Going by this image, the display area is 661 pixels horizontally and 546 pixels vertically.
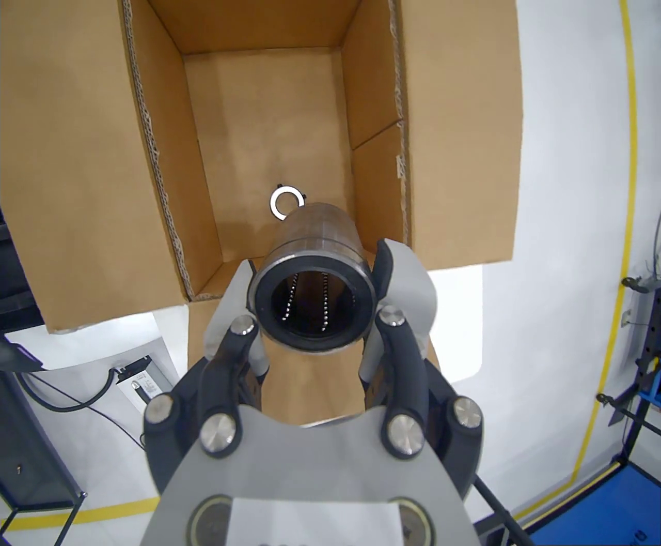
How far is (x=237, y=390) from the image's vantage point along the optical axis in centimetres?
7.2

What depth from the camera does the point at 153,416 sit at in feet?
0.228

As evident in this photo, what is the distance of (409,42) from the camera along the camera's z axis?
0.683ft

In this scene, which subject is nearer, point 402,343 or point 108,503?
point 402,343

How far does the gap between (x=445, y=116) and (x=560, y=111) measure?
167.1 centimetres

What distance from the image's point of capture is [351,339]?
102 millimetres

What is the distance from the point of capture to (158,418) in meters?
0.069

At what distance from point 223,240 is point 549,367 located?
214.1 cm

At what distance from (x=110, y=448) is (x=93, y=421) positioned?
0.169 meters

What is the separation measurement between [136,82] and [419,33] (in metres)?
0.249

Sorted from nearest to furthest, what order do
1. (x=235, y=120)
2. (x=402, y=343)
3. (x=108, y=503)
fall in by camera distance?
(x=402, y=343) → (x=235, y=120) → (x=108, y=503)

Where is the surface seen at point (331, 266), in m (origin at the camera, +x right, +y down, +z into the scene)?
(0.004, 0.000, 0.093)

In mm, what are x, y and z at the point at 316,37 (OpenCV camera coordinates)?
(-4, -307, 314)

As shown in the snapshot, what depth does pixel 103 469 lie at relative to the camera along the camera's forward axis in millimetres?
1089

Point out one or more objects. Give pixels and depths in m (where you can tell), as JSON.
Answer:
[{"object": "shiny metal tube", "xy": [316, 243], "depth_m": 0.097}, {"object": "small white ring", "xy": [285, 202]}]

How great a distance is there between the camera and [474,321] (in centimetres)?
50.3

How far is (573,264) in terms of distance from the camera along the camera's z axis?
139.5 cm

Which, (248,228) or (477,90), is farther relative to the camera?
(248,228)
